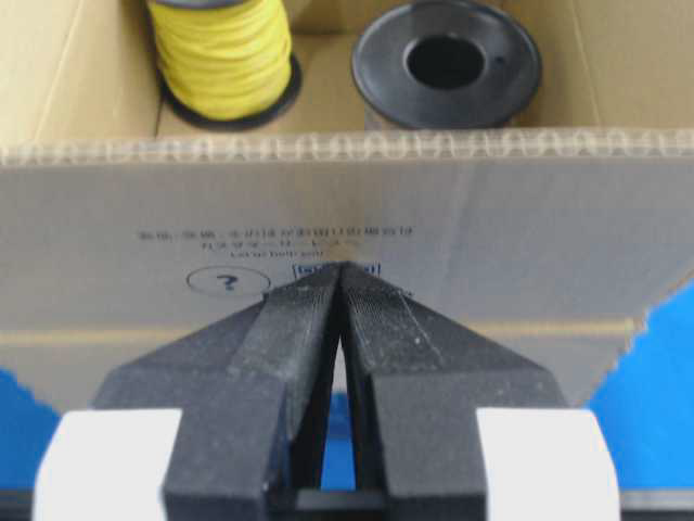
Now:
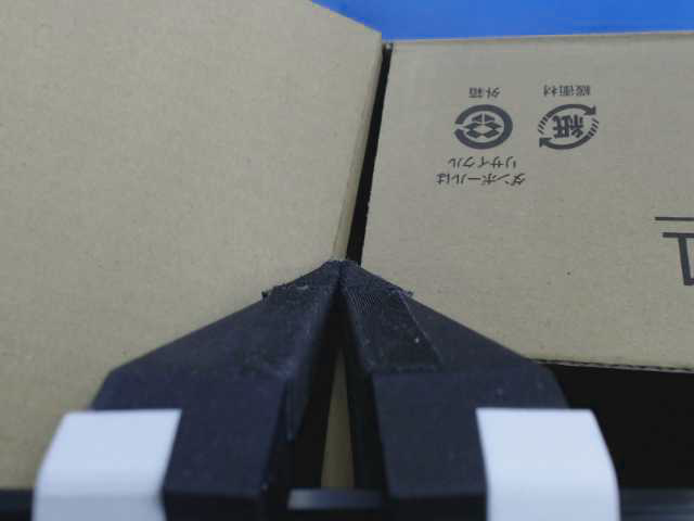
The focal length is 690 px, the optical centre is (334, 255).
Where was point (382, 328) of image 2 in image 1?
on the gripper
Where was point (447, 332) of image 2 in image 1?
on the gripper
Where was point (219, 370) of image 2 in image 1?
on the gripper
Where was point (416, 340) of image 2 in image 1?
on the gripper
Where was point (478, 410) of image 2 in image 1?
on the gripper
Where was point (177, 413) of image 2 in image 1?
on the gripper
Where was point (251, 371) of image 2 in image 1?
on the gripper
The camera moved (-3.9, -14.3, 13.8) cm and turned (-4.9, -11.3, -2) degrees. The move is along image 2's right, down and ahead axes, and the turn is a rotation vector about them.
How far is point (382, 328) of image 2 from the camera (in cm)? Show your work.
Match in image 1: it moves with the camera, so can't triangulate
Depth by eye ~ 9.8 cm
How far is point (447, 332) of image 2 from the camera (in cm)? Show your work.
Match in image 1: it moves with the camera, so can't triangulate
Depth by eye ~ 9.4 cm
